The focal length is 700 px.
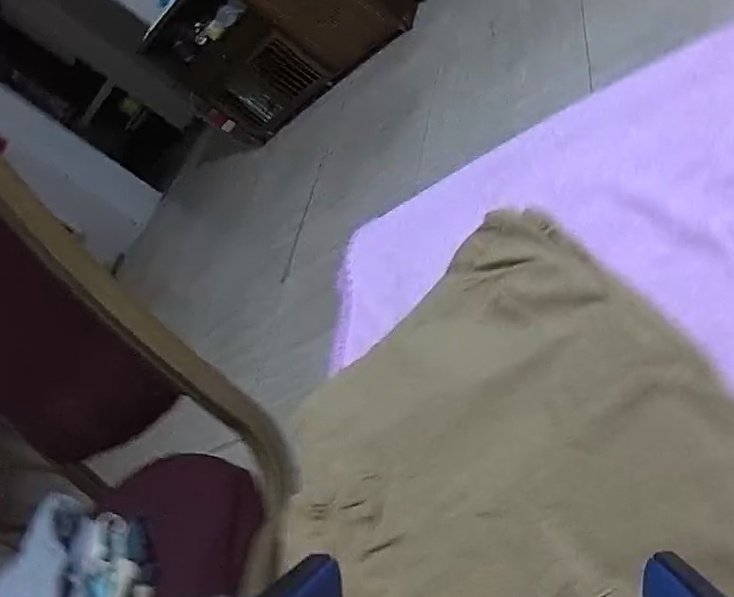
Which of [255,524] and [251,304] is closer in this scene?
[255,524]

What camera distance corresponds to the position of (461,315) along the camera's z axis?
1.426 feet

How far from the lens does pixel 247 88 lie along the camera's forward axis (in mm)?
2419

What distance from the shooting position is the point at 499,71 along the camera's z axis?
1510mm

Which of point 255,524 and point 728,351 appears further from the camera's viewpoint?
point 255,524

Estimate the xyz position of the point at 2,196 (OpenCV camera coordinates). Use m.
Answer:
(-0.269, -0.082, 0.464)

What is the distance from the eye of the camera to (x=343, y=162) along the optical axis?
6.281ft

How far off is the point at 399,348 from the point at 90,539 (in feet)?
1.01

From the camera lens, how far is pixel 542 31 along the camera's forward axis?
58.05 inches

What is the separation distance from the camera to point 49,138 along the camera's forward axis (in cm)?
333.9

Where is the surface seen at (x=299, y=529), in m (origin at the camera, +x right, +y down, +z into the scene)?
(-0.047, 0.149, 0.443)

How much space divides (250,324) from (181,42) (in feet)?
3.74

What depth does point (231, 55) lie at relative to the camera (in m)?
2.30

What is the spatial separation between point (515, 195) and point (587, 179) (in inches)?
2.53

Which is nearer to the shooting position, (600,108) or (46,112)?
(600,108)

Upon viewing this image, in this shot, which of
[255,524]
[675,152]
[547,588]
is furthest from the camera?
[255,524]

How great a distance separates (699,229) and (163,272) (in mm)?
2695

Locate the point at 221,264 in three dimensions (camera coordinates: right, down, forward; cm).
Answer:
(-47.8, -11.6, 227.7)

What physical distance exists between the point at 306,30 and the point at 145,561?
1970mm

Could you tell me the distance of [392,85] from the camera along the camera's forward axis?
1.95 m

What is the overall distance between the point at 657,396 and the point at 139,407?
0.44 metres

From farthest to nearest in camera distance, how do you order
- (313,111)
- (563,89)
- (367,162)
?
(313,111), (367,162), (563,89)

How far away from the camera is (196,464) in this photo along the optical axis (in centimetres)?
56.6
